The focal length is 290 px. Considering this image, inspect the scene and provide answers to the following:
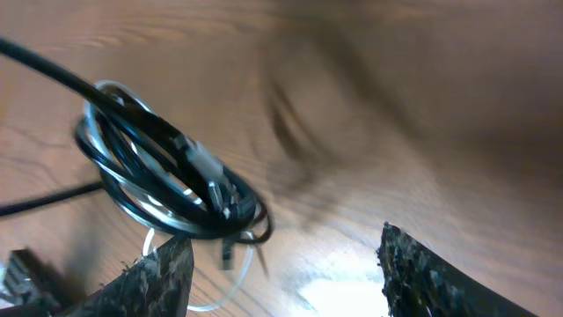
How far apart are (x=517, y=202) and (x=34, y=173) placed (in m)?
0.73

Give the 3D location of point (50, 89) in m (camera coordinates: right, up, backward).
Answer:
(-0.464, 0.138, -0.574)

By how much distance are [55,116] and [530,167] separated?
68.7 cm

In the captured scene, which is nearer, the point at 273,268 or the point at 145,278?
the point at 145,278

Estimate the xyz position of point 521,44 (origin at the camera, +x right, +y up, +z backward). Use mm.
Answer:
(146, 68, -171)

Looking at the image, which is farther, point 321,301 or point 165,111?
point 165,111

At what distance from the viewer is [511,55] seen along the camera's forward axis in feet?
0.57

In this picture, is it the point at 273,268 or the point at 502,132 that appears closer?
the point at 502,132

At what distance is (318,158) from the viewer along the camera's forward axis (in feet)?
0.76

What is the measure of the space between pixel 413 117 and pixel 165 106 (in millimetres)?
286

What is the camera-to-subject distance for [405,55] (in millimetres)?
207

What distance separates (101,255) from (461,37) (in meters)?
0.46

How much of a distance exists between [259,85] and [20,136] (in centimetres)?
65.5

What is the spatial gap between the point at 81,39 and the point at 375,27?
558 mm

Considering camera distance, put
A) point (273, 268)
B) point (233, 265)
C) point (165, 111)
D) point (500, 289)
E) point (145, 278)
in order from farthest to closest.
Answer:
1. point (165, 111)
2. point (233, 265)
3. point (273, 268)
4. point (500, 289)
5. point (145, 278)

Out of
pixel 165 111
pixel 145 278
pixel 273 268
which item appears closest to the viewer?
pixel 145 278

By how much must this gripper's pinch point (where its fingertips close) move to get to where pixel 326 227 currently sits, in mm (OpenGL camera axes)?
(37, -19, -125)

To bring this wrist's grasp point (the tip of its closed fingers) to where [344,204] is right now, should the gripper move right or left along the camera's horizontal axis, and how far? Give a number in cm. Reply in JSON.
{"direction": "right", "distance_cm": 4.9}

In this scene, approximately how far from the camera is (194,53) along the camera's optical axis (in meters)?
0.34

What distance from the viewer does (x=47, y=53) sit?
2.041 feet

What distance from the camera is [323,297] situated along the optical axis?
212 mm

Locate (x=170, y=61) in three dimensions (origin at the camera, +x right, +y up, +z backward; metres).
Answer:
(-0.140, 0.123, -0.366)

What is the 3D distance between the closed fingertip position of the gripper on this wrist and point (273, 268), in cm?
15.5

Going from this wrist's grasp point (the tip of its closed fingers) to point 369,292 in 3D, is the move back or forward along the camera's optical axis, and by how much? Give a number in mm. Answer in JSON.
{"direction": "forward", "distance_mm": 101}

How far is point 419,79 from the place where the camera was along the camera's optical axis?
7.85 inches

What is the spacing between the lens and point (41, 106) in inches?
23.12

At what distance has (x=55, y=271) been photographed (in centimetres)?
44.5
